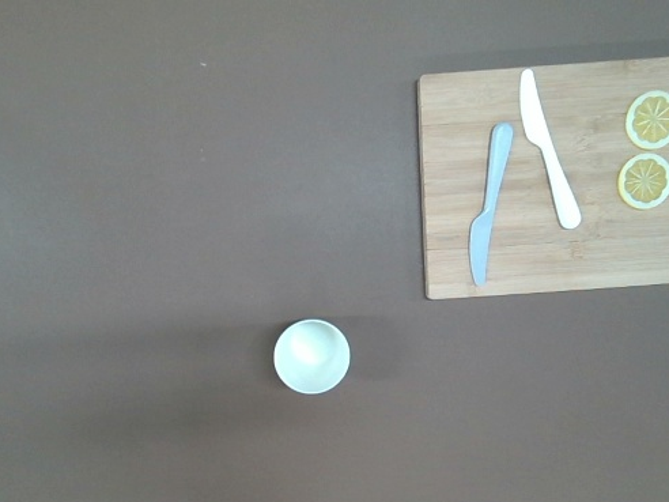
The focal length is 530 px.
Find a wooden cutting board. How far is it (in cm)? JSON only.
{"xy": [666, 244], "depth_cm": 58.4}
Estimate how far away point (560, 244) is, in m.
0.58
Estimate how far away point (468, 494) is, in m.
0.64
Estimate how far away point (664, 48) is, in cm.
56.1
